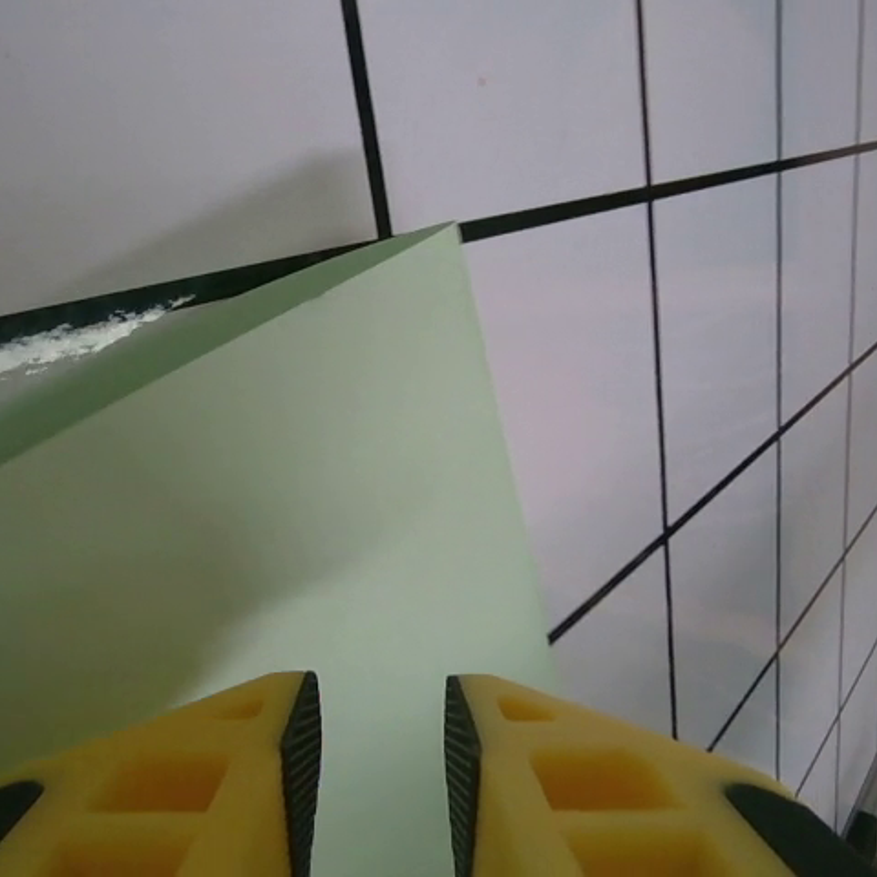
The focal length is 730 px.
Please tell me how far I should go up or down in the end effector's frame to center on the green sheet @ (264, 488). Use cm. Round it. Spell it out.
=> up by two centimetres
If you want to line up with the green sheet, is it a left or a right move?
=> left
How far off is the green sheet from whoever took this picture (cm)? Round it. Spell it out.
=> eleven centimetres
